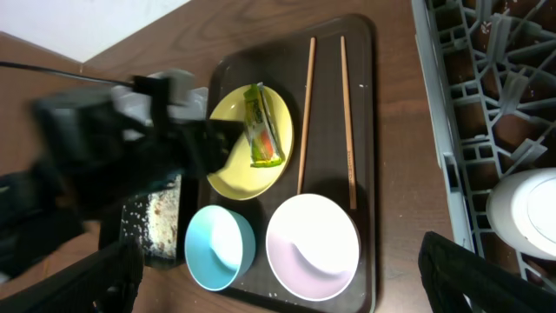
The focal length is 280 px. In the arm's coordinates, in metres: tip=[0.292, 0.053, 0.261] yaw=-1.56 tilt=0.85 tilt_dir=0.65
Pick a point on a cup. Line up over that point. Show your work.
Cup: pixel (221, 246)
Spot straight below the gripper: (412, 231)
Offset right in the image ≈ -0.284 m
Offset up in the image ≈ -0.033 m
Image right, in the arm's axes = (cos(yaw), sin(yaw)) = (cos(-1.56), sin(-1.56)) = (0.011, -1.000)
Image up, in the arm's axes = (-sin(yaw), cos(yaw)) = (1.000, 0.011)
Move = offset right * image right + offset up * image up = -0.284 * (0.011, -1.000) + (-0.033) * (1.000, 0.011) = (-0.036, 0.284) m
Target = tip + move = (0.292, 0.053) + (-0.036, 0.284) = (0.256, 0.337) m
Distance to move = sqrt((-0.036)^2 + 0.284^2) = 0.286 m
Lined up before moving (within 0.02 m)? 0.286 >= 0.02, so no
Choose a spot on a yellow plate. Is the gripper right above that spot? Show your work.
Yellow plate: pixel (240, 182)
Spot straight below the gripper: (412, 231)
Offset right in the image ≈ -0.248 m
Offset up in the image ≈ 0.070 m
Image right, in the arm's axes = (cos(yaw), sin(yaw)) = (cos(-1.56), sin(-1.56)) = (0.011, -1.000)
Image up, in the arm's axes = (-sin(yaw), cos(yaw)) = (1.000, 0.011)
Move = offset right * image right + offset up * image up = -0.248 * (0.011, -1.000) + 0.070 * (1.000, 0.011) = (0.067, 0.249) m
Target = tip + move = (0.292, 0.053) + (0.067, 0.249) = (0.359, 0.302) m
Distance to move = sqrt(0.067^2 + 0.249^2) = 0.258 m
Lined up (within 0.02 m)? 0.258 >= 0.02, so no
